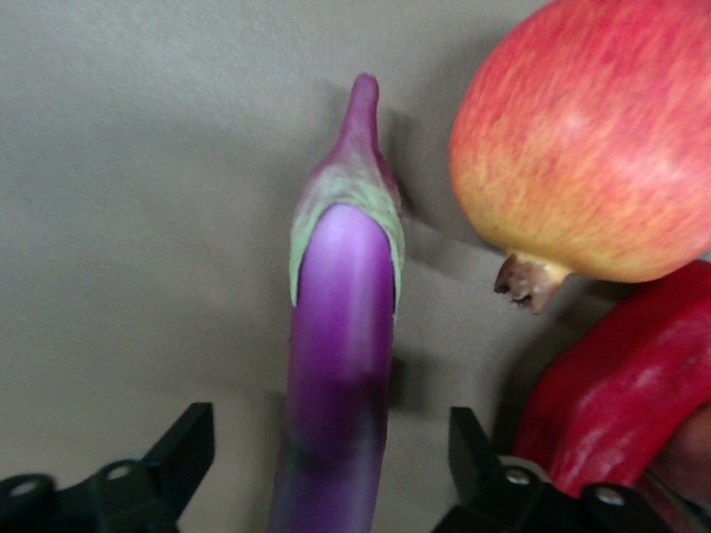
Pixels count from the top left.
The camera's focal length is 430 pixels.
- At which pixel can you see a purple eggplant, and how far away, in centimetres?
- 340,333, 12.7 centimeters
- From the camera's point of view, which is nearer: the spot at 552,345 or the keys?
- This photo doesn't show any keys.
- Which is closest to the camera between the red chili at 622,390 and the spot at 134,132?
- From the camera's viewpoint, the closer of the red chili at 622,390 and the spot at 134,132 is the red chili at 622,390.
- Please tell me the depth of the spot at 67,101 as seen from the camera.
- By my estimate, the spot at 67,101 is 15.6 centimeters from the camera.
